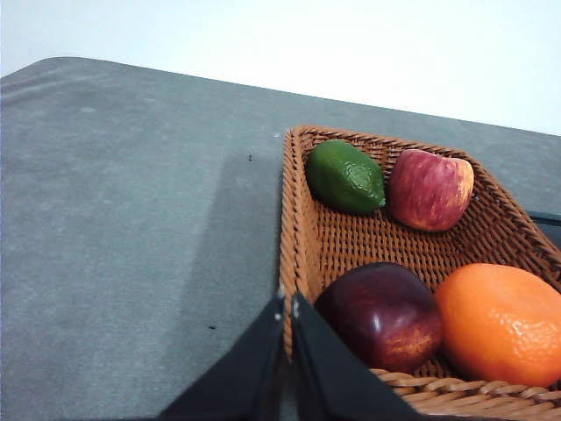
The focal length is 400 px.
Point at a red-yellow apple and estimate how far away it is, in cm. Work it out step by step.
Pixel: (429, 184)
Edge pixels: (421, 229), (437, 155)
Span in pixels = sqrt((437 - 421)^2 + (229 - 155)^2) = 76 px
Real span: about 6.4 cm
Depth = focal length * real span / span in pixels = 400 * 6.4 / 76 = 33.7 cm
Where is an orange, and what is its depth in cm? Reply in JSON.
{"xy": [501, 311], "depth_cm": 21.2}
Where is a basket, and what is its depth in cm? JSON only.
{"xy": [326, 241], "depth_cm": 33.6}
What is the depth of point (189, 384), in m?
0.22
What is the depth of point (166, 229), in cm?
32.9
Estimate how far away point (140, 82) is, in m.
0.62
